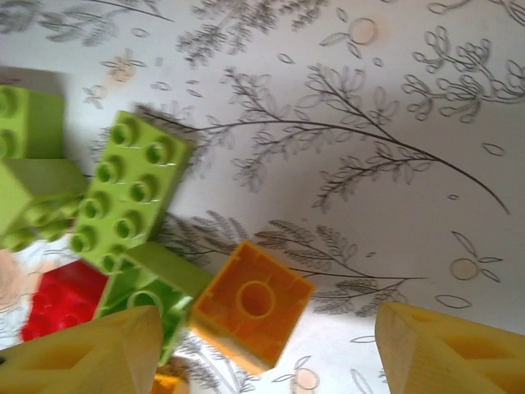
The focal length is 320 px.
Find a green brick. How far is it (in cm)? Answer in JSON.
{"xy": [31, 115], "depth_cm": 12.4}
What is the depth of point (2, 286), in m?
0.16
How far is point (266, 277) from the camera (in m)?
0.12
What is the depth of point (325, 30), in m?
0.11
